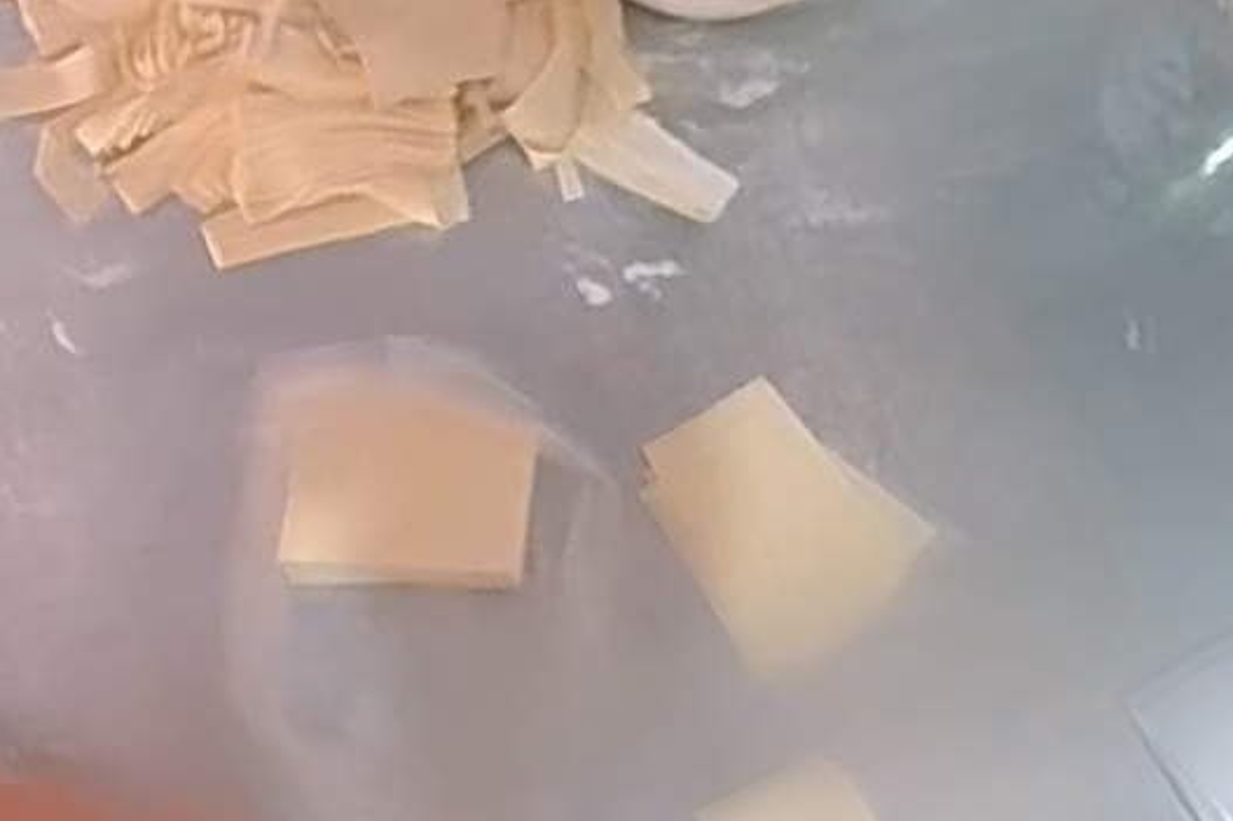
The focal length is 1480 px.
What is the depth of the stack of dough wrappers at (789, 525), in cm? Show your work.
Opposite edges: (719, 401), (860, 634)
Real size ≈ 12.4 cm
Size in the image = √((860 − 719)² + (634 − 401)²) = 272 px
Depth = focal length × real size ÷ size in the image = 1480 × 12.4 ÷ 272 = 67.5 cm
